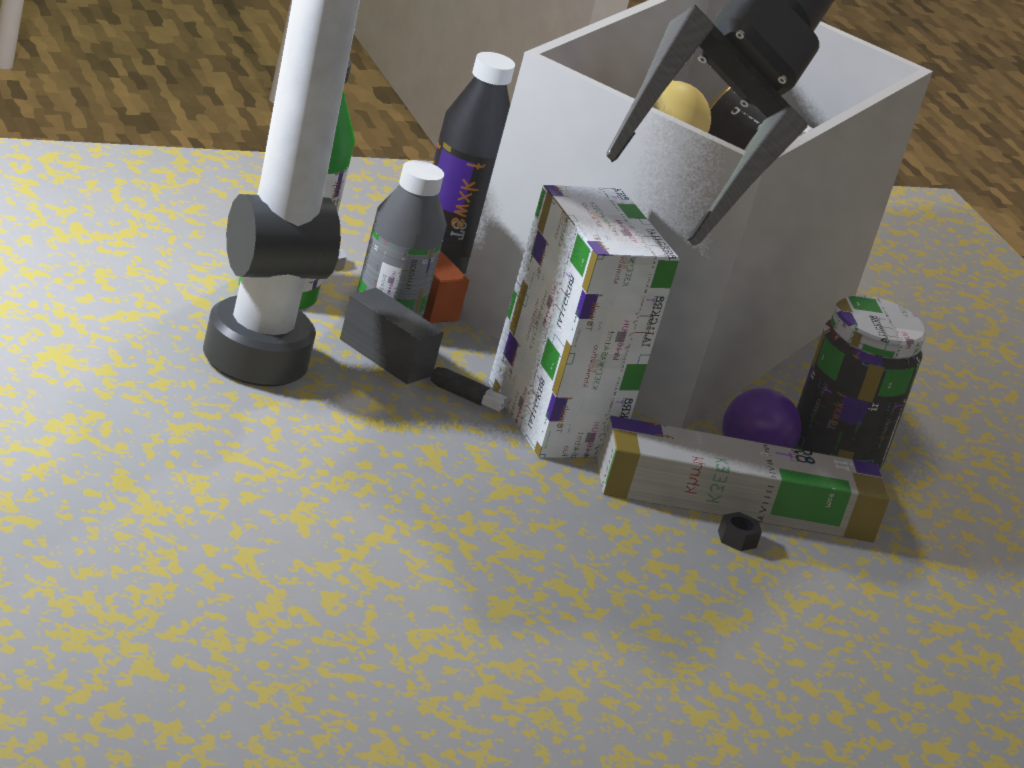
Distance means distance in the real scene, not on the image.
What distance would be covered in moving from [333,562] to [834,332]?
0.442 metres

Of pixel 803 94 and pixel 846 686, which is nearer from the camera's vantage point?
pixel 846 686

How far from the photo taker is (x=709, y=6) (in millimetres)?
2235

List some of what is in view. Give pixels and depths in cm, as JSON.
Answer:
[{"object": "box", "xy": [741, 479], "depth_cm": 192.0}, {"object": "bottle", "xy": [407, 238], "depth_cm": 199.9}]

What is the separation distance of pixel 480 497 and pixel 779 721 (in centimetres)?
27.2

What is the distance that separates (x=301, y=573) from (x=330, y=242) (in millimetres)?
265

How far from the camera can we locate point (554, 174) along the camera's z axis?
2010 mm

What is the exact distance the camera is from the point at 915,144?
13.992 feet

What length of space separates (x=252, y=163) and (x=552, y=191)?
388mm

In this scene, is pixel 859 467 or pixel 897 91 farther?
pixel 897 91

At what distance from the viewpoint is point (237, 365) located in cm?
192.3

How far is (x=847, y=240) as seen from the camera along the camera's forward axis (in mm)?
2168

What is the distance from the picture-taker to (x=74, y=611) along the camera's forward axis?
1.652m

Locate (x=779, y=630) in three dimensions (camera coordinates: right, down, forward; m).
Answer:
(0.175, 0.162, 1.824)

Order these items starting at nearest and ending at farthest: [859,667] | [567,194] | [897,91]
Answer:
[859,667] → [567,194] → [897,91]

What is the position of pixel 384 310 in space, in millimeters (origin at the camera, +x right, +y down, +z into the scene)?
(-91, -53, 1994)

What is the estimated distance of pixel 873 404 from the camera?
1993 mm

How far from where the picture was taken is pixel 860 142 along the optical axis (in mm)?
2084
